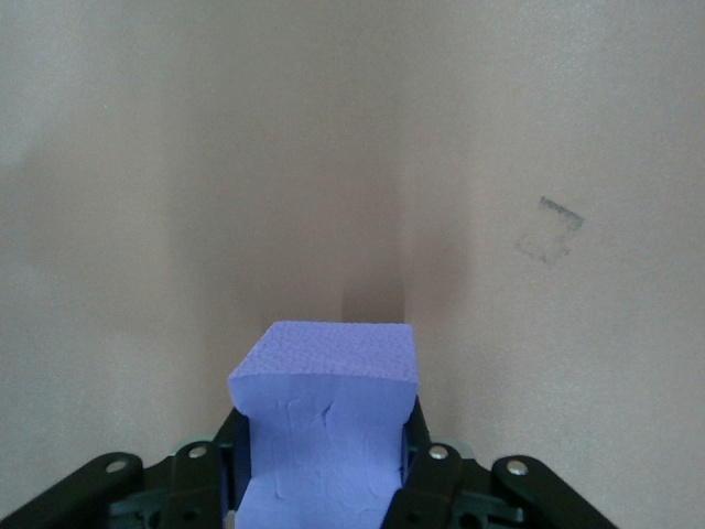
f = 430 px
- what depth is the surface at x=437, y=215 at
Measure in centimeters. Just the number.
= 19.3
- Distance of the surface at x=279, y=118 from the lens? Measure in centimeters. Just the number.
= 20.3
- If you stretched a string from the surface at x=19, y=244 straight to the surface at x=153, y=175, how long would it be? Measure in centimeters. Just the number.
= 9.8
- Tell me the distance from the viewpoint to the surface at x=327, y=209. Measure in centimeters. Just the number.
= 20.3
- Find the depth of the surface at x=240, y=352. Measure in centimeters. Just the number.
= 22.1
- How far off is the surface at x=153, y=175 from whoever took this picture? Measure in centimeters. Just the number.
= 22.1
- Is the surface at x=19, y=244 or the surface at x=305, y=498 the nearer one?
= surface at x=305, y=498
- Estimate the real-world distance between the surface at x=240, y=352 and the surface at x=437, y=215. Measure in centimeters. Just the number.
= 12.1
